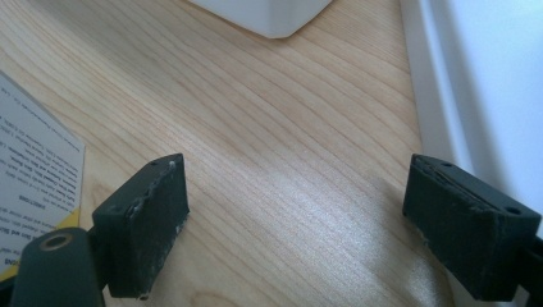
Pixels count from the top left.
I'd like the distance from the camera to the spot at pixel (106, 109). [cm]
12.7 cm
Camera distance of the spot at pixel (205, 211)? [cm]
10.4 cm
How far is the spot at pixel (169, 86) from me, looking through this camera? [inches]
5.2 in
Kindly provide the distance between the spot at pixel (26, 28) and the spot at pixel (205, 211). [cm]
15.2 cm
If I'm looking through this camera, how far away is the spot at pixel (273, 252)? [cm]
9.7 cm
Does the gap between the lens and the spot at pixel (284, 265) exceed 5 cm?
Yes
